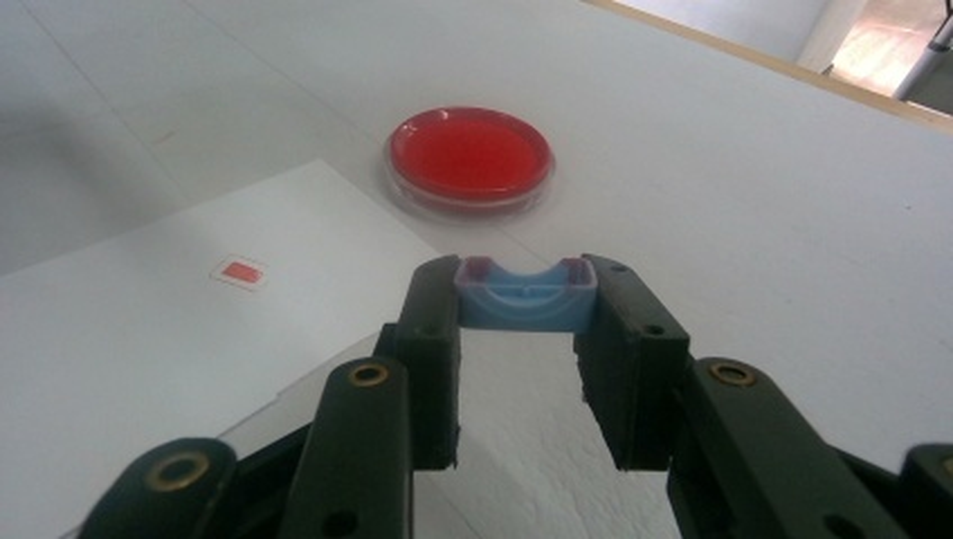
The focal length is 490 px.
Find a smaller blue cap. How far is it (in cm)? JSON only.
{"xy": [522, 295], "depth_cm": 8.1}
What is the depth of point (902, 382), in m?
0.170
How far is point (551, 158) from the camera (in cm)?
22.7
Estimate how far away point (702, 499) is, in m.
0.061
